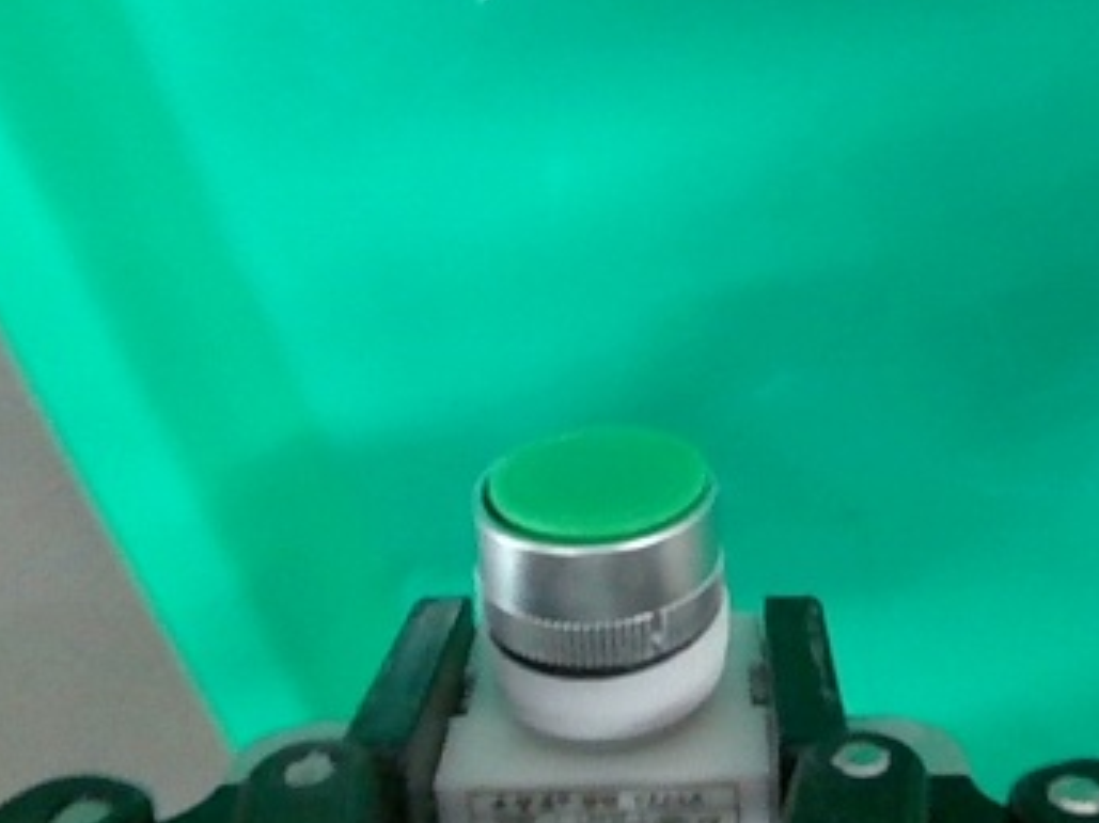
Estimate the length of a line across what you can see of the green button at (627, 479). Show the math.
True size ≈ 2.4 cm
Edges: (499, 511), (701, 461)
Size in the image = √((701 − 499)² + (511 − 461)²) = 208 px
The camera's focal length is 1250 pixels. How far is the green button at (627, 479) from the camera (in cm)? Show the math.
Distance from the camera = focal length × true size / size in the image = 1250 × 2.4 / 208 = 14.4 cm
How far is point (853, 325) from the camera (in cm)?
20.8
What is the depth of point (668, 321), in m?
0.206
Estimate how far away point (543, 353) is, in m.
0.206
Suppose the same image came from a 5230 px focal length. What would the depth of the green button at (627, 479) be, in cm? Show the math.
Distance from the camera = focal length × true size / size in the image = 5230 × 2.4 / 208 = 60.3 cm
